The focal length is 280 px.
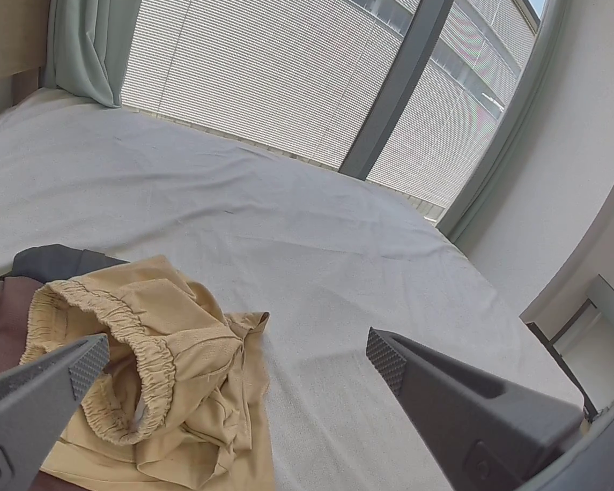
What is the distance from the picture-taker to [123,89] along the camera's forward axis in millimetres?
836

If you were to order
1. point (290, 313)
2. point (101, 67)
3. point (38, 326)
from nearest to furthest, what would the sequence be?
point (38, 326) → point (290, 313) → point (101, 67)

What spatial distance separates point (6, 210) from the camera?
269 mm

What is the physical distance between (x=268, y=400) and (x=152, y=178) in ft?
1.722

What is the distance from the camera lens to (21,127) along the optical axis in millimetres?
406

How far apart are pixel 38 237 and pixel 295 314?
0.436m

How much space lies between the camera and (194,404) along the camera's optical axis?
0.211 metres

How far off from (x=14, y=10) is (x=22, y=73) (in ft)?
0.864

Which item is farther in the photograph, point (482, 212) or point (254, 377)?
point (482, 212)

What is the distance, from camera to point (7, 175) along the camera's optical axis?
1.004ft

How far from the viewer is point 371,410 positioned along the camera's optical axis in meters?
0.416

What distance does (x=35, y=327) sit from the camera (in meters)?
0.178

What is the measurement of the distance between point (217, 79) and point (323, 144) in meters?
0.686

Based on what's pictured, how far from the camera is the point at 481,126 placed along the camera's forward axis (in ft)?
5.739

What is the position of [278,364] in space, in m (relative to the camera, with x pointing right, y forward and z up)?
(-0.035, 0.394, -0.173)

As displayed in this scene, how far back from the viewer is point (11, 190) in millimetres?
297

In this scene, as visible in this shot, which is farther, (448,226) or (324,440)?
(448,226)

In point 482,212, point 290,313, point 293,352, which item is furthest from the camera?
point 482,212

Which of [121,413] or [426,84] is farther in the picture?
[426,84]

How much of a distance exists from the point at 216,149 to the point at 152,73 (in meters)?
0.446

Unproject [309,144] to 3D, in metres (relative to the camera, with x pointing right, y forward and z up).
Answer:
(0.025, 1.446, 0.535)

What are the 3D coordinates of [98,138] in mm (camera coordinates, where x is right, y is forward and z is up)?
(-554, 571, 283)

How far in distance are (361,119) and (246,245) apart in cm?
123.6
